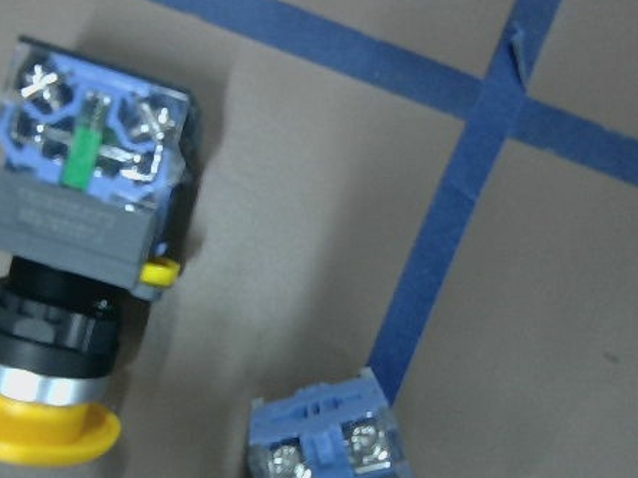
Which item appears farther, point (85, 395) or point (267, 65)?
point (267, 65)

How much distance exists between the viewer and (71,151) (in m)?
0.12

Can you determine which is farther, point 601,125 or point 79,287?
point 601,125

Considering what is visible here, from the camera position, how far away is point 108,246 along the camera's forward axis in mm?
124

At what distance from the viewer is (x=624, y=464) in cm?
17.0

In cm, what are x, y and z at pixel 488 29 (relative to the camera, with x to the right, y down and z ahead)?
(3.8, -4.7, 15.6)

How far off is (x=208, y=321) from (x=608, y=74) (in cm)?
10.9

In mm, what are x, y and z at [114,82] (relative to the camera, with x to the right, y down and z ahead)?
(-38, -29, 124)

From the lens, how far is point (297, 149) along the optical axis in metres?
0.15

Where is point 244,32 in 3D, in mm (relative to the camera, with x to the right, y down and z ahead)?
(-17, -46, 151)

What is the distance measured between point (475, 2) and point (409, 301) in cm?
7.0

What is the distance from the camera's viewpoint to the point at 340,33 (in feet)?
0.50

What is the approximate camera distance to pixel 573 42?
0.16m

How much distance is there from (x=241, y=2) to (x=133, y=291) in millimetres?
70

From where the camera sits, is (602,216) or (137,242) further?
(602,216)

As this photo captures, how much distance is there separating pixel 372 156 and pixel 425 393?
59mm

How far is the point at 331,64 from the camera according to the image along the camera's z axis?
154 mm

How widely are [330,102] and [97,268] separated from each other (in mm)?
65

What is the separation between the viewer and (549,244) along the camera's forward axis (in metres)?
0.16

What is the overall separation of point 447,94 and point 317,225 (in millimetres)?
42

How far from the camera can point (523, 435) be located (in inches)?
6.58
